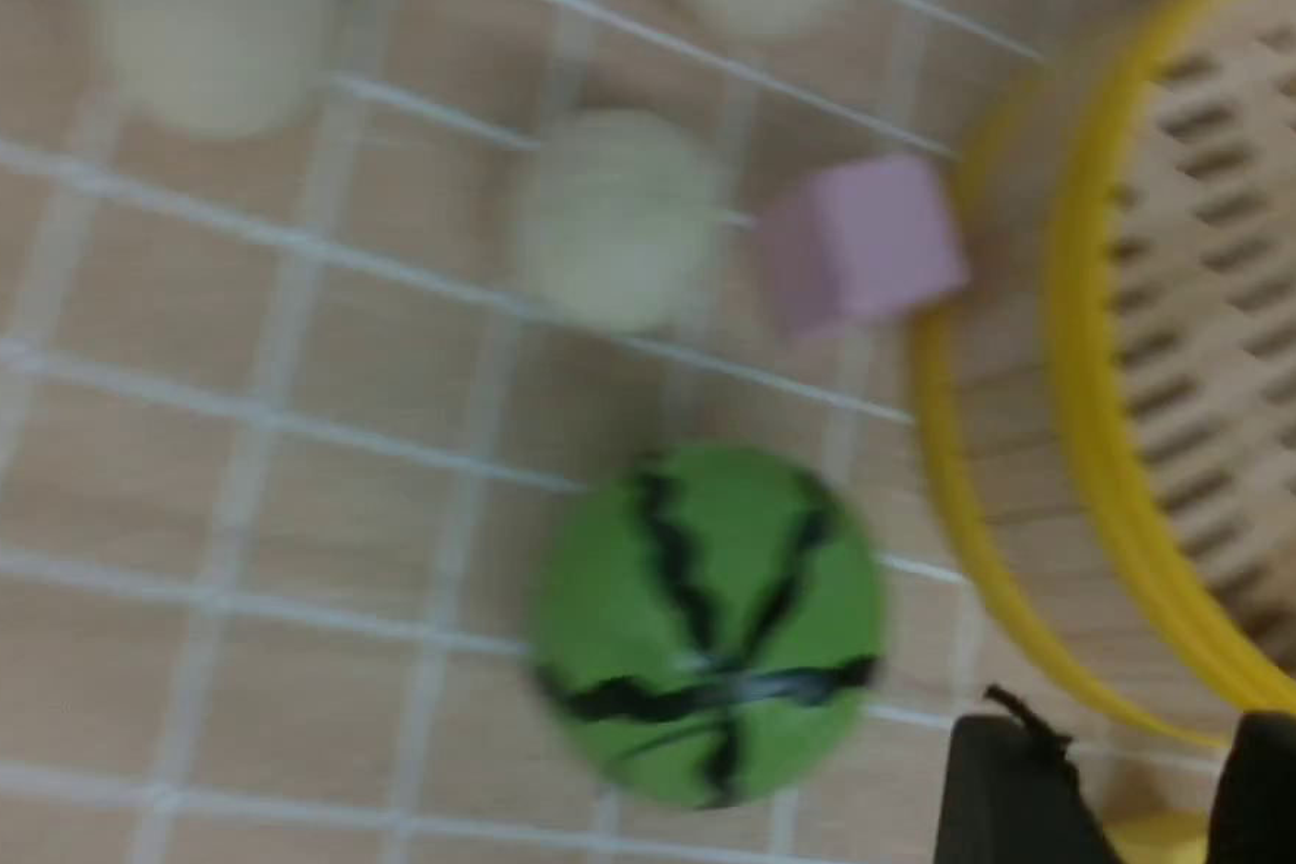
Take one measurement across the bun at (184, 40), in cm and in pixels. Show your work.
True span: about 4.7 cm
Edge pixels: (100, 40), (327, 40)
Span in pixels = 327 - 100 = 227 px
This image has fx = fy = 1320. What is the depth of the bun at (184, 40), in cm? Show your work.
Depth = focal length * true span / span in pixels = 1320 * 4.7 / 227 = 27.3 cm
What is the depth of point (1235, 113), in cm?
38.4
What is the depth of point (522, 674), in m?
0.299
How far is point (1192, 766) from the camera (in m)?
0.375
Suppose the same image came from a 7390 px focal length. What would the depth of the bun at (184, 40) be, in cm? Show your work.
Depth = focal length * true span / span in pixels = 7390 * 4.7 / 227 = 153.0 cm
